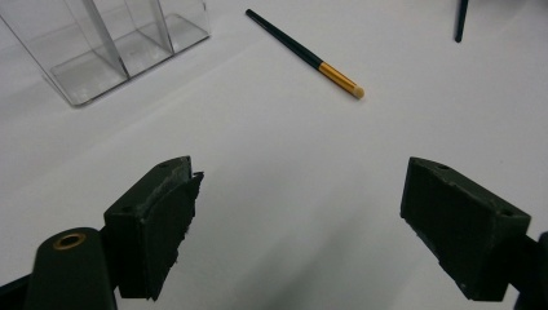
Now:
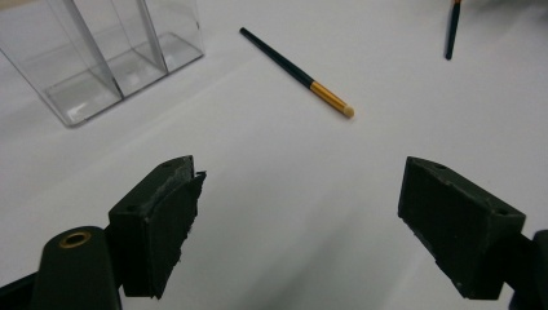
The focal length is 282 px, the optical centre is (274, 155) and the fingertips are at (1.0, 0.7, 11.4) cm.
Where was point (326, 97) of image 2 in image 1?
[335, 78]
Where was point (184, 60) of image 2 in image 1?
[189, 41]
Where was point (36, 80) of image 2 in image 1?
[43, 60]
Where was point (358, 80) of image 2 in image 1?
[367, 62]
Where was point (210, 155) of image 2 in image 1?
[214, 141]
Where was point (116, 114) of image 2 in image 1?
[122, 94]
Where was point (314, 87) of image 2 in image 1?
[323, 68]
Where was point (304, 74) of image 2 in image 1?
[312, 55]
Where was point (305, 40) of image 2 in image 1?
[312, 22]
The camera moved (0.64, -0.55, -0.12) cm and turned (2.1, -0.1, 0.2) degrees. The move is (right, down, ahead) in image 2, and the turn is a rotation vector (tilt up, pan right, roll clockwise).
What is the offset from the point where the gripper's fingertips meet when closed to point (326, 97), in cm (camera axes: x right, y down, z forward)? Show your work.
In image 1: (335, 78)
Lens distortion: small
Without the rotation = (335, 78) rotated by (-2.1, 0.1, -0.2) degrees = (335, 89)
Disparity in x = 335 - 326 = 9 px, too small to triangulate
Depth ≈ 21.9 cm
Right of the camera = (x - centre x) · depth / focal length = (326 - 274) · 21.9 / 282 = 4.0 cm
Down from the camera = (y - centre y) · depth / focal length = (97 - 155) · 21.9 / 282 = -4.5 cm
From the fingertips = (right, down, depth) - fingertips = (4.0, -4.5, 21.9) - (1.0, 0.7, 11.4) = (3.0, -5.2, 10.5) cm
Between the fingers? no
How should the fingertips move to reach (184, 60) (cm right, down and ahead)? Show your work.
In image 1: (189, 41)
Lens distortion: small
Without the rotation = (189, 41) rotated by (-2.1, 0.1, -0.2) degrees = (190, 53)
Disparity in y = 53 - 60 = -7 px, too small to triangulate
Depth ≈ 24.2 cm
Right of the camera = (x - centre x) · depth / focal length = (184 - 274) · 24.2 / 282 = -7.7 cm
Down from the camera = (y - centre y) · depth / focal length = (60 - 155) · 24.2 / 282 = -8.2 cm
From the fingertips = (right, down, depth) - fingertips = (-7.7, -8.2, 24.2) - (1.0, 0.7, 11.4) = (-8.7, -8.9, 12.8) cm
Between the fingers? no
